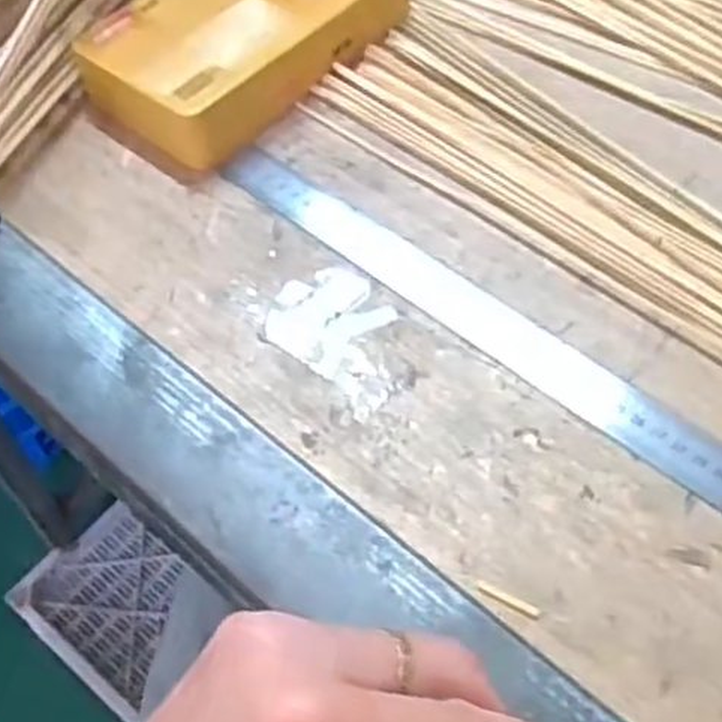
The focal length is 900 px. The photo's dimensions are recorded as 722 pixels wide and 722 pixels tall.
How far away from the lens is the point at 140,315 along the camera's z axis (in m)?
0.442

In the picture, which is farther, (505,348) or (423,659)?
(505,348)

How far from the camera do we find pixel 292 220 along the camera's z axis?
1.555ft

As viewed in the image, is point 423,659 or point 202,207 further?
point 202,207

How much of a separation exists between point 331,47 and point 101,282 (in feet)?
0.643

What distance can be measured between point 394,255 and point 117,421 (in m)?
0.158

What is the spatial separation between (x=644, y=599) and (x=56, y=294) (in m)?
0.305

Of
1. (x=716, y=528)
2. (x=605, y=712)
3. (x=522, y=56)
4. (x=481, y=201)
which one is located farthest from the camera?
(x=522, y=56)

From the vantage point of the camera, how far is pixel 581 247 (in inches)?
17.68

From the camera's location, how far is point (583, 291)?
0.437m

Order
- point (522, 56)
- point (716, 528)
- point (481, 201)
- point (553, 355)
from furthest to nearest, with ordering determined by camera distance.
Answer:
point (522, 56) > point (481, 201) > point (553, 355) > point (716, 528)

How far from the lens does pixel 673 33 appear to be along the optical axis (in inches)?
20.69

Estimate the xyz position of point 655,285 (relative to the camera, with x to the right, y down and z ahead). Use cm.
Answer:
(13.9, -3.6, 43.3)

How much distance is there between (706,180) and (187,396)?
11.33 inches

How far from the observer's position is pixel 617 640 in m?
0.341

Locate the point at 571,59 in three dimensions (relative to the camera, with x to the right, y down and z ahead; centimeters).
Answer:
(12.1, -17.3, 52.5)

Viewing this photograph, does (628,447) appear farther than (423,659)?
Yes

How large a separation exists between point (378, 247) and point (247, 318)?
76mm

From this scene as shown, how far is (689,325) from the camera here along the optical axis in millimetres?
422

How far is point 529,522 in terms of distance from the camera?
1.218 ft

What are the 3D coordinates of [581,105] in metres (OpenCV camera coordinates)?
(0.123, -0.142, 0.510)

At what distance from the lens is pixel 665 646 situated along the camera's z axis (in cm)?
33.9

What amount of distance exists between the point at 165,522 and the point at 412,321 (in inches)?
5.88
